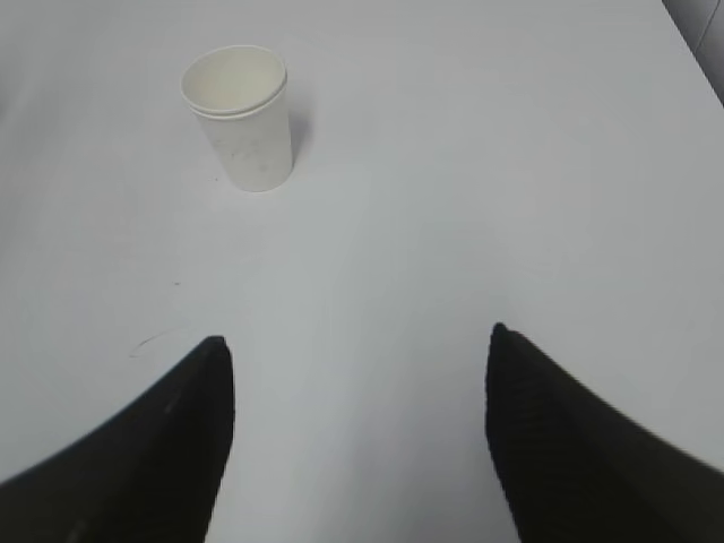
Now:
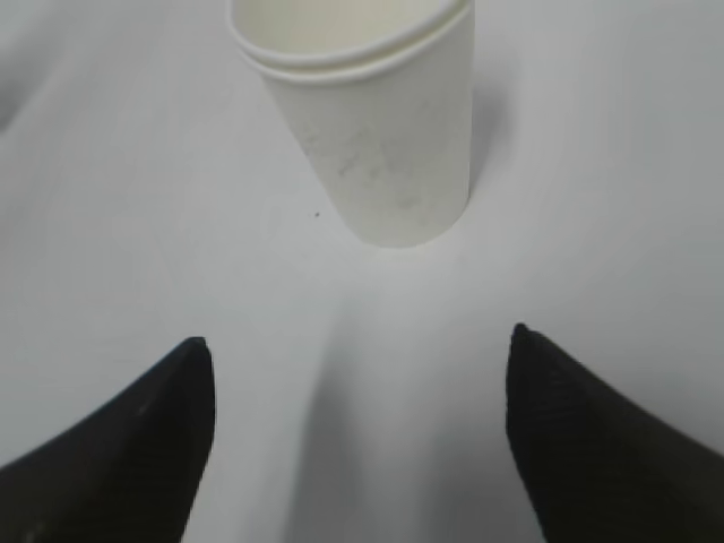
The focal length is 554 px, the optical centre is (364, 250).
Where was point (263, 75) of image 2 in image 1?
[199, 115]
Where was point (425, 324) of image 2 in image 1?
[276, 223]
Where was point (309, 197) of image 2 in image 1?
[210, 170]
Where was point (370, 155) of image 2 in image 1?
[246, 147]
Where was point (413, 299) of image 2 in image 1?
[269, 213]
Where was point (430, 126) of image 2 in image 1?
[270, 134]
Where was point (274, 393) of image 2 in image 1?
[207, 258]
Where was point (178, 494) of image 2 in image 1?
on the gripper
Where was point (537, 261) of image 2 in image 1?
[324, 193]
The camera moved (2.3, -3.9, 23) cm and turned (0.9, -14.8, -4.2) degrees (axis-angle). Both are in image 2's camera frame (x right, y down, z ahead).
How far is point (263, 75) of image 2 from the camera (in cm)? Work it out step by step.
Same point in image 1: (199, 115)
Lens distortion: small
With the camera's turn undone = (199, 115) rotated by (-0.9, 14.8, 4.2) degrees = (356, 123)
Parallax in x = 356 - 263 = 93 px
Pixels from centre = 356 - 364 = -8 px
Depth = (focal length · move right - pixels from centre · move ahead) / parallax = (554 · 2.3 - (-8) · 23) / 93 = (1274.2 - (-184)) / 93 = 1458.2 / 93 = 15.7 cm
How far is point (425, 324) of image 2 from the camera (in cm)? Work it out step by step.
Same point in image 1: (276, 223)
Lens distortion: small
With the camera's turn undone = (276, 223) rotated by (-0.9, 14.8, 4.2) degrees = (422, 231)
Parallax in y = 231 - 324 = -93 px
Pixels from centre = 231 - 250 = -19 px
Depth = (focal length · move down - pixels from centre · move ahead) / parallax = (554 · (-3.9) - (-19) · 23) / (-93) = (-2160.6 - (-437)) / (-93) = -1723.6 / (-93) = 18.5 cm
